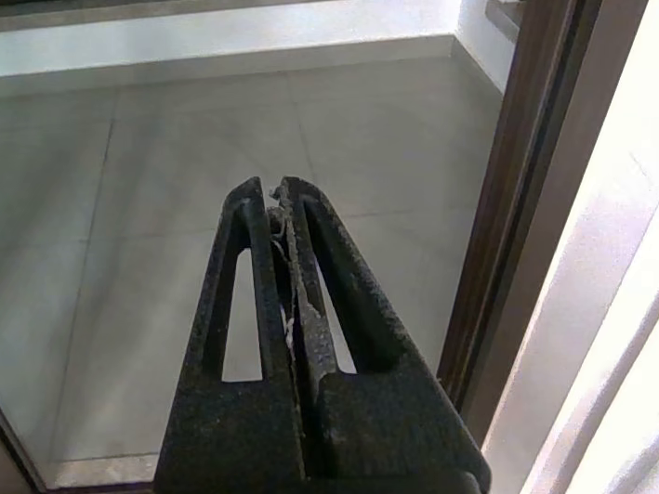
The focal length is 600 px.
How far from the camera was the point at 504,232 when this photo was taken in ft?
2.278

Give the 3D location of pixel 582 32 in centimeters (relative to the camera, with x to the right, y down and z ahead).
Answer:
(20.7, -18.0, 53.0)

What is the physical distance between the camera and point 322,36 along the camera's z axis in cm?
222.7

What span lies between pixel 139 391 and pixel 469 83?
1.487m

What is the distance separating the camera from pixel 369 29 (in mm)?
2240

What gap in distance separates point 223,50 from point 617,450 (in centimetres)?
190.3

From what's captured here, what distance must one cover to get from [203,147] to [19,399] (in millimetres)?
923

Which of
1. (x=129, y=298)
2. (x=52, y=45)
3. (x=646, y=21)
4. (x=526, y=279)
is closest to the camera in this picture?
(x=646, y=21)

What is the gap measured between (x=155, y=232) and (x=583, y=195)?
1.170 meters

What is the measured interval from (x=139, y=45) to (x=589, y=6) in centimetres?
190.4

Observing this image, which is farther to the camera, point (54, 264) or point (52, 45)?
point (52, 45)

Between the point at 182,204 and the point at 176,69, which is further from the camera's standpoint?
the point at 176,69

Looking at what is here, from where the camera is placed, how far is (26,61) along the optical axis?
2.046 meters

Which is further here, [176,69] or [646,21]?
[176,69]

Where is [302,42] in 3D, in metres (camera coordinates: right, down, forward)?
(-0.105, -0.766, 2.222)

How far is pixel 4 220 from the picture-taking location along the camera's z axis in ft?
5.074

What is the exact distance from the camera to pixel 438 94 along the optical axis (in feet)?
6.697

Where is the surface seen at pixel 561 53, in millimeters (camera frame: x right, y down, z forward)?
(199, -170, 554)

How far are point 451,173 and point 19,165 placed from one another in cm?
129.2

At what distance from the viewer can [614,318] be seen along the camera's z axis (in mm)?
615

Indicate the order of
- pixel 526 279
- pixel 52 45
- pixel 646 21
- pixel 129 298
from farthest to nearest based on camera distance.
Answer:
pixel 52 45, pixel 129 298, pixel 526 279, pixel 646 21

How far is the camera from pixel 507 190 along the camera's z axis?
668 millimetres

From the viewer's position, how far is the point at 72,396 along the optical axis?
1204 millimetres
